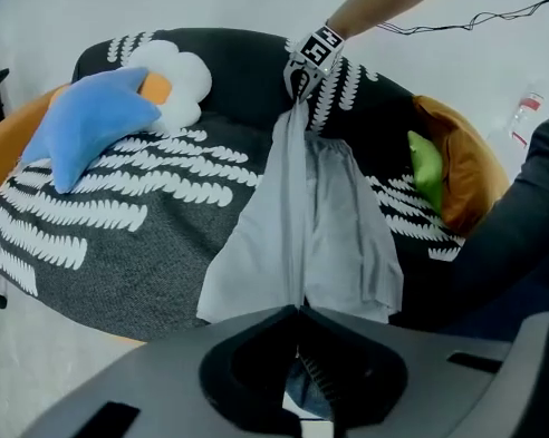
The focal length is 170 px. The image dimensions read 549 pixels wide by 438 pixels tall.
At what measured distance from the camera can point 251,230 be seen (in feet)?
0.722

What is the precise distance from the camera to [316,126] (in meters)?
0.502

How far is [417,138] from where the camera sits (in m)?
0.442

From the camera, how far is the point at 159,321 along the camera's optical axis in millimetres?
152

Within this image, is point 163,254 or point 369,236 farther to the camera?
point 369,236

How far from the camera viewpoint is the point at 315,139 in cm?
47.7

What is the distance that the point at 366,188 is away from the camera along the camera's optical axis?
348mm

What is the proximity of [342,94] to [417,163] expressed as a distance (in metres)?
0.337

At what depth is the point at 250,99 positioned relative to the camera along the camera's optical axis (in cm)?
45.4

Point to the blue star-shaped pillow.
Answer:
(88, 124)

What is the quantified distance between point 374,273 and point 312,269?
0.307 ft

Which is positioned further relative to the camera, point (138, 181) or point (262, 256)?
point (138, 181)

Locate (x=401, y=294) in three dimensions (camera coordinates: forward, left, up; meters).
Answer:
(0.200, -0.189, -0.116)

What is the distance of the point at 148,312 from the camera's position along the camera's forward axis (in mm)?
156

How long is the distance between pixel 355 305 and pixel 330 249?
86mm

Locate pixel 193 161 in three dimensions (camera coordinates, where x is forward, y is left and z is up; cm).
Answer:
(30.4, 15.6, 11.1)

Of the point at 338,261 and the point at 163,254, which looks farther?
the point at 338,261

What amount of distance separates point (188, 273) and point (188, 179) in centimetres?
16.0
